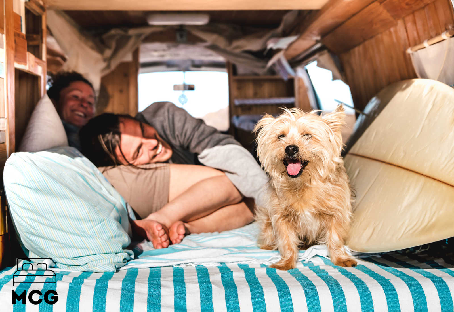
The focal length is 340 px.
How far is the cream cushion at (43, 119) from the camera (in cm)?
198.4
